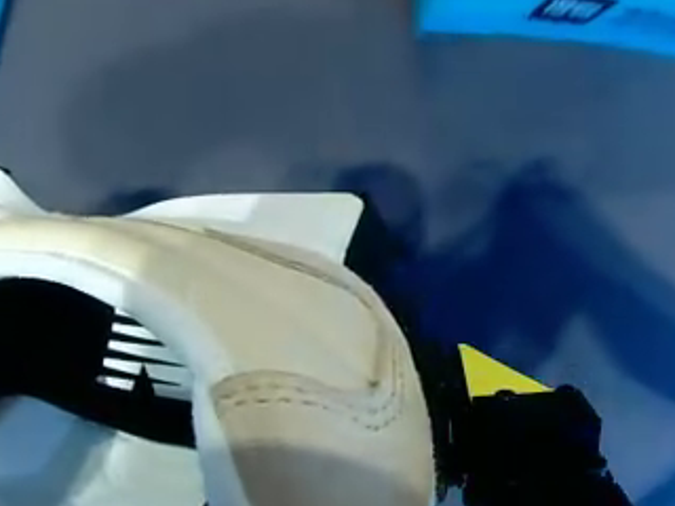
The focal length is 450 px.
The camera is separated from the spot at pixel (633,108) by 13 in.
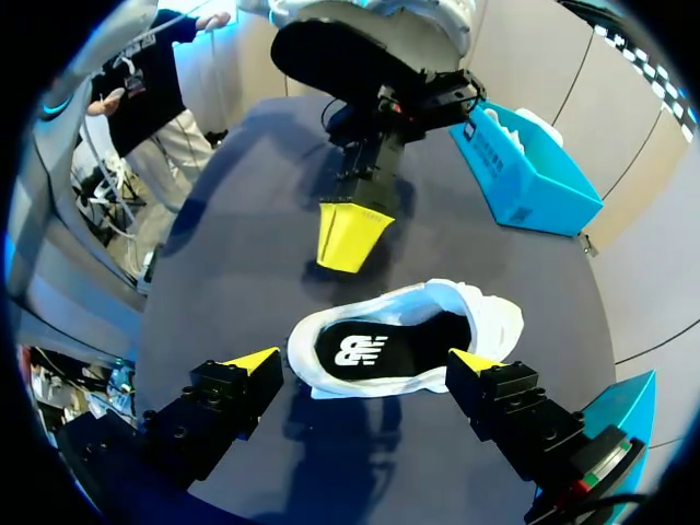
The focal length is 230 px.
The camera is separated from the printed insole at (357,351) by 8 in.
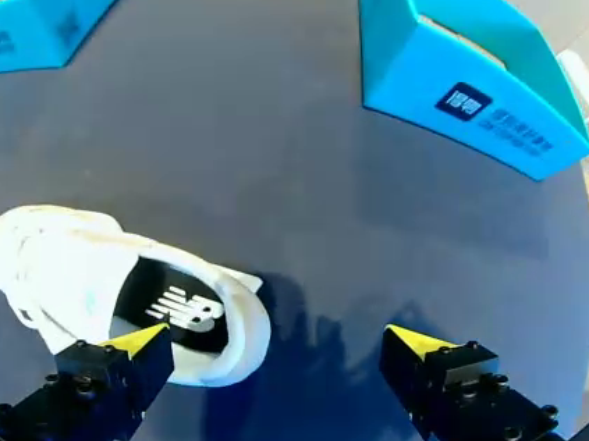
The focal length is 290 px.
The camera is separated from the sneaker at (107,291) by 5 in.
